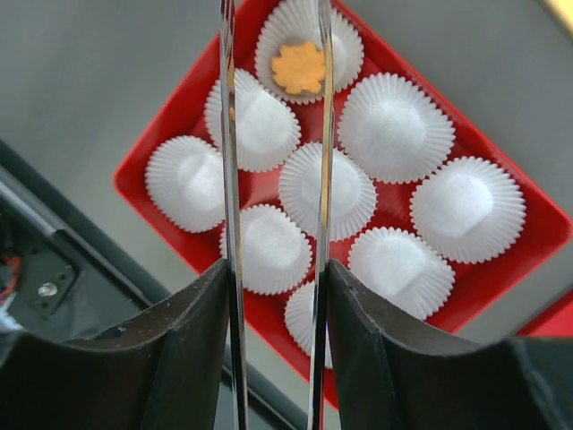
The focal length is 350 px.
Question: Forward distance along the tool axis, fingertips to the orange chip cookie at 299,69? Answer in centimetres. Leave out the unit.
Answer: 17.1

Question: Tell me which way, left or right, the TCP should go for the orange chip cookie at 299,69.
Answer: right

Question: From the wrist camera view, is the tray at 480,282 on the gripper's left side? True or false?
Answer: false

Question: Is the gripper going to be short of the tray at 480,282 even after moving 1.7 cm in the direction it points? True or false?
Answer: true

